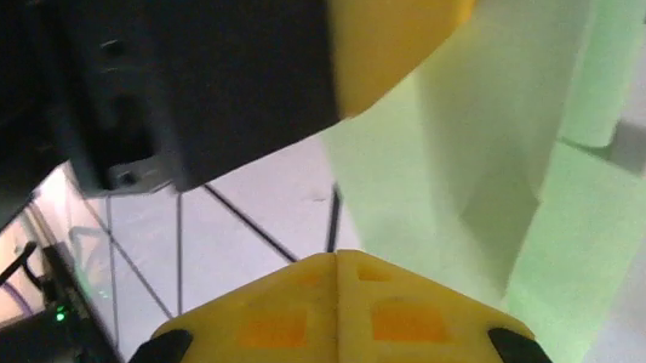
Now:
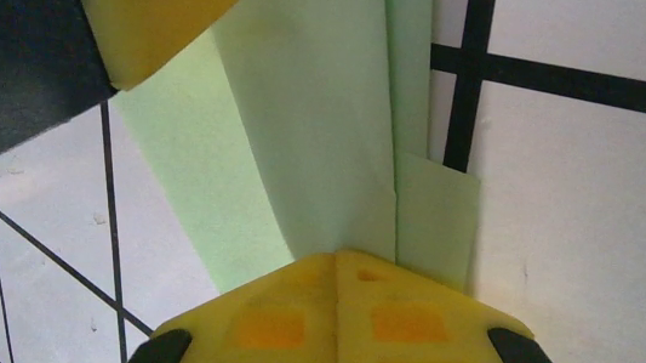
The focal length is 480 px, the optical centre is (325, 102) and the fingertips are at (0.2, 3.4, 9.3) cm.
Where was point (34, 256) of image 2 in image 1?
[228, 222]
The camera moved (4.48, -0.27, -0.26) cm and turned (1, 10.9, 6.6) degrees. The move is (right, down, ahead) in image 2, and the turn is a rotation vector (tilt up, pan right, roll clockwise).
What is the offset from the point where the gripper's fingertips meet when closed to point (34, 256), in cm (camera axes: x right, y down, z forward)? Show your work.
Same point in image 1: (228, 222)
Lens distortion: small
Corrected for the turn = (228, 222) rotated by (-1, -10.9, -6.6) degrees = (144, 255)
Parallax in x = 144 - 34 = 110 px
Pixels from centre = 144 - 325 = -181 px
Depth = (focal length * move right - pixels from centre * move ahead) / parallax = (480 * 4.48 - (-181) * (-0.26)) / 110 = (2150.4 - 47.06) / 110 = 2103.34 / 110 = 19.1 cm
Right of the camera = (x - centre x) * depth / focal length = (34 - 325) * 19.1 / 480 = -11.6 cm
Down from the camera = (y - centre y) * depth / focal length = (256 - 102) * 19.1 / 480 = 6.1 cm
From the fingertips = (right, down, depth) - fingertips = (-11.6, 6.1, 19.1) - (0.2, 3.4, 9.3) = (-11.8, 2.7, 9.8) cm
Between the fingers? no
